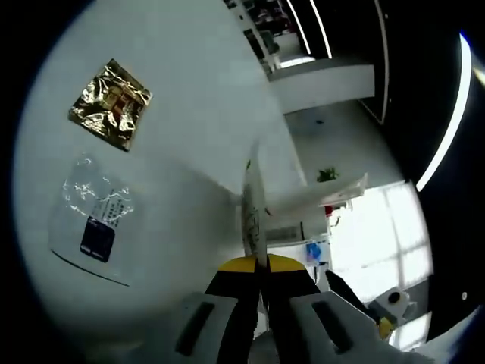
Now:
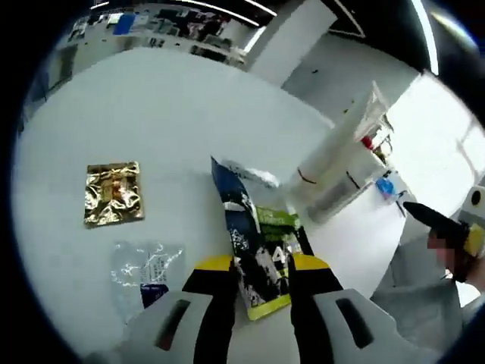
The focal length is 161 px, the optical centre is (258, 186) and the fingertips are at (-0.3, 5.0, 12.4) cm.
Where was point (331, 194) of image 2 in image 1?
[279, 231]
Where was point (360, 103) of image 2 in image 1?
[343, 180]
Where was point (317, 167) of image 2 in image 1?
[281, 205]
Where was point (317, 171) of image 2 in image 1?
[279, 208]
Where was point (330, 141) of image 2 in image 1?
[300, 193]
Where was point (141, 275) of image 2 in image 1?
[94, 206]
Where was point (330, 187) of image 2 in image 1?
[281, 226]
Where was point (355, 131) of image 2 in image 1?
[324, 197]
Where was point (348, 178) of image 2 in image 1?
[300, 228]
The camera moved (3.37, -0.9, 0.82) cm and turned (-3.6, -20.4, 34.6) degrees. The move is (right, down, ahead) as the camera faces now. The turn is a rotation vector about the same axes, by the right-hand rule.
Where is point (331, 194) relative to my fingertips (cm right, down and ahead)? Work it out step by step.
In image 1: (279, 231)
Lens distortion: too large to triangulate
Depth by eye ≈ 18.6 cm
Right of the camera ≈ 9.1 cm
Down from the camera ≈ 0.9 cm
Offset = (right, down, depth) - fingertips = (9.1, 0.9, 18.6) - (-0.3, 5.0, 12.4) = (9.4, -4.1, 6.2) cm
Would closing now pinch that exact spot? no
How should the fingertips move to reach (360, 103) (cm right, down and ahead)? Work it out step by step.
In image 1: (343, 180)
Lens distortion: too large to triangulate
Depth by eye ≈ 13.0 cm
Right of the camera ≈ 11.0 cm
Down from the camera ≈ -9.0 cm
Offset = (right, down, depth) - fingertips = (11.0, -9.0, 13.0) - (-0.3, 5.0, 12.4) = (11.3, -14.0, 0.6) cm
Would closing now pinch that exact spot? no
